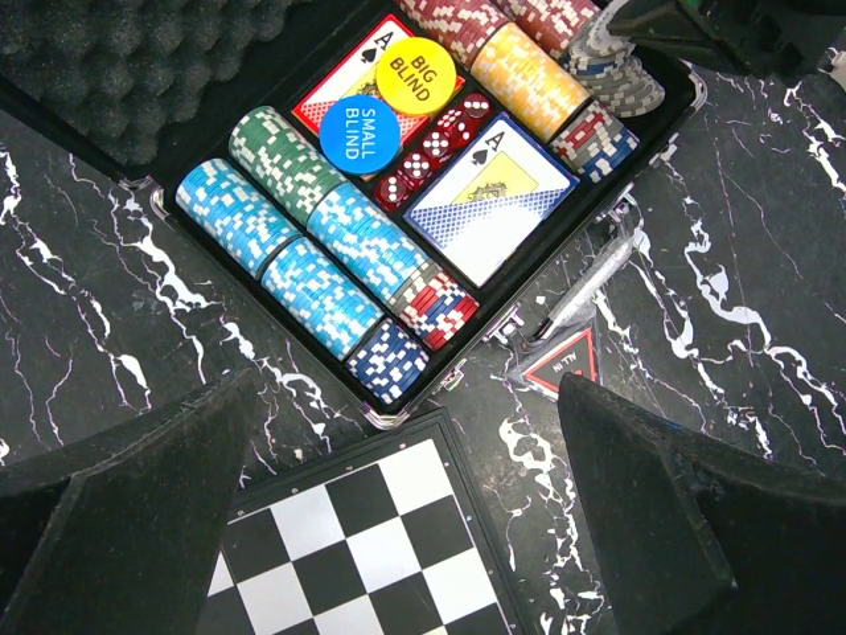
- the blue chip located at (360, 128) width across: 5cm
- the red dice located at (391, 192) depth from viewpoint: 32cm
